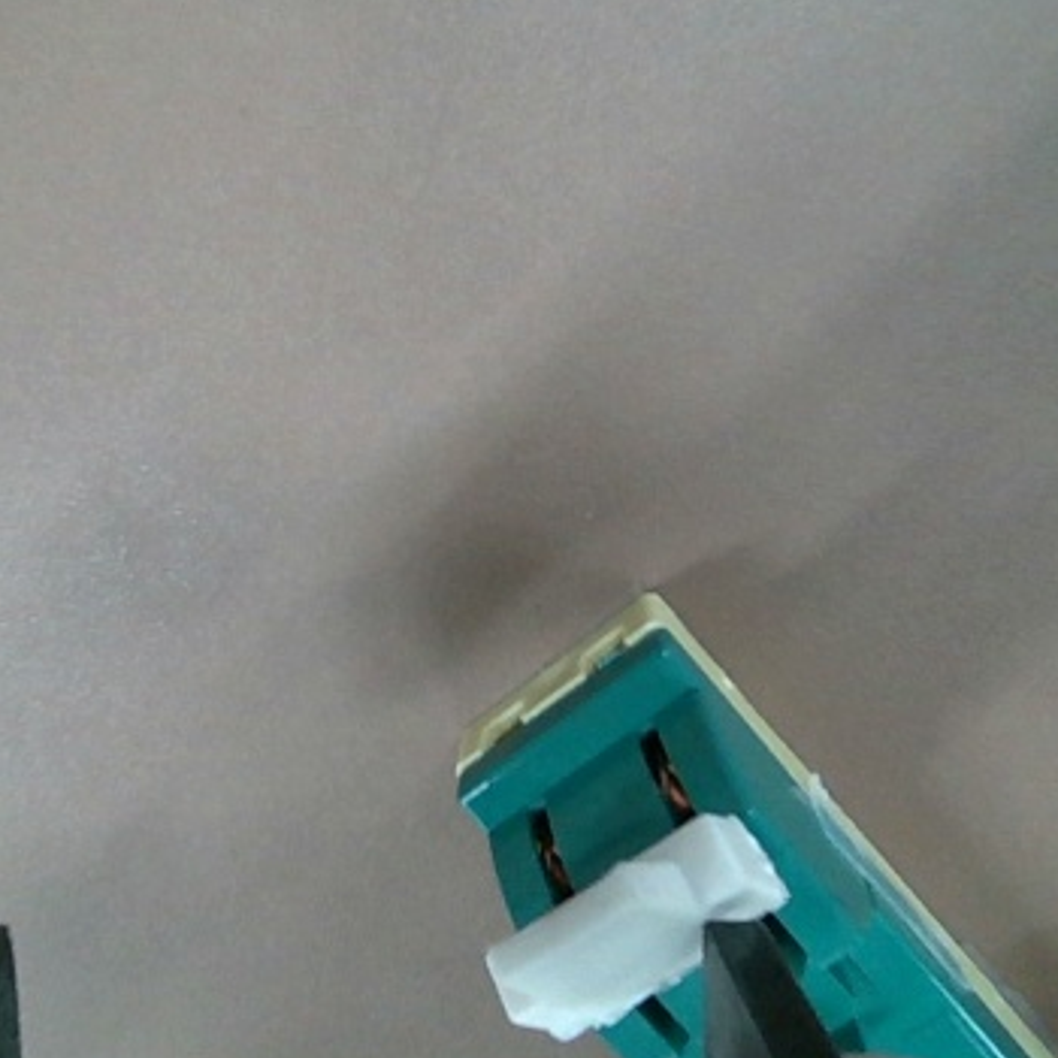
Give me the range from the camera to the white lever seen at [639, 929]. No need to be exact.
15 cm
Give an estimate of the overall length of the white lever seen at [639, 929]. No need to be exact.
4 cm
